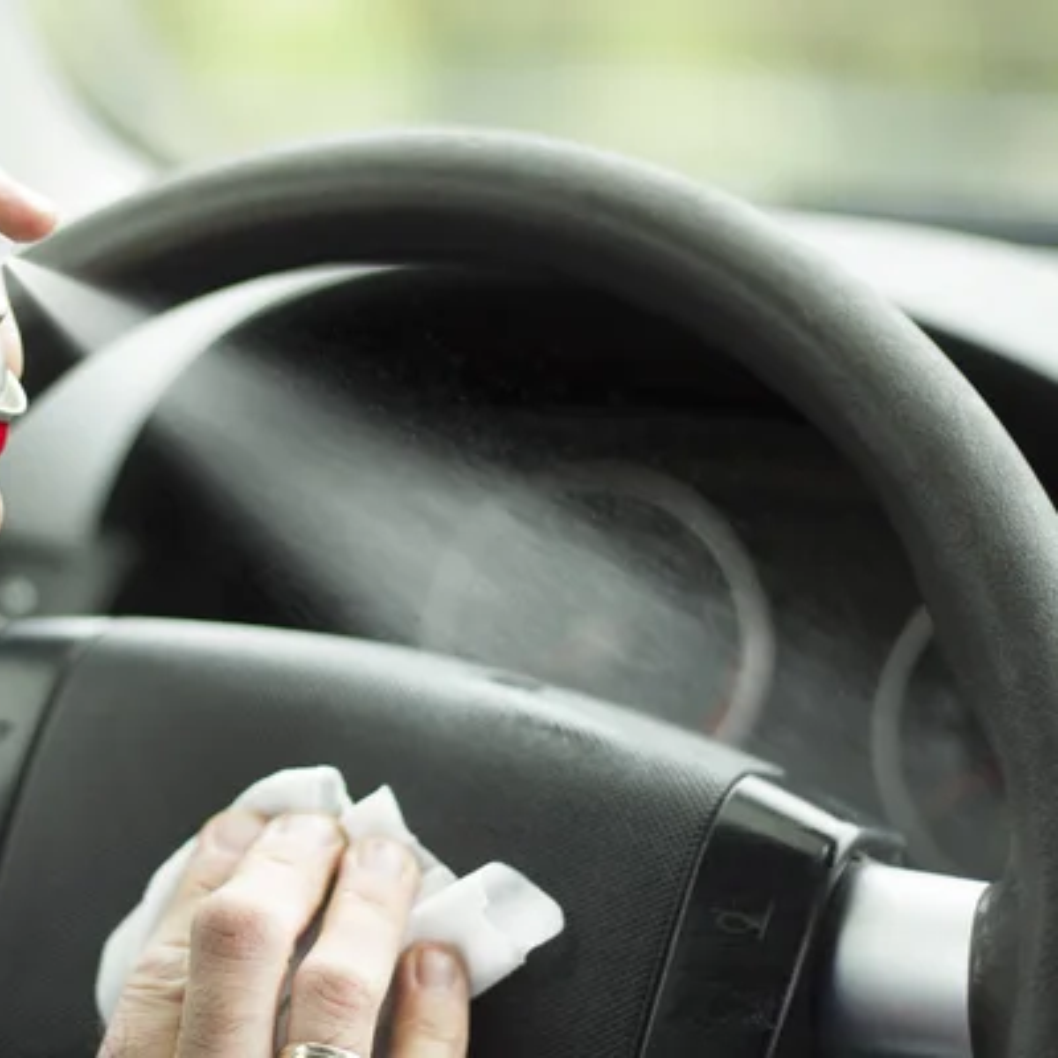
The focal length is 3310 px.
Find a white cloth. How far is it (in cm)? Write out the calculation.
Pixel: (440, 905)
Edge pixels: (154, 879), (556, 905)
Apparent size = √((556 - 154)² + (905 - 879)²) = 403 px
Real size ≈ 10.3 cm
Depth = focal length · real size / apparent size = 3310 · 10.3 / 403 = 84.6 cm
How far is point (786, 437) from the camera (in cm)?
112.4
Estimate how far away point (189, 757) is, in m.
0.93
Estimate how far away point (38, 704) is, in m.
0.96
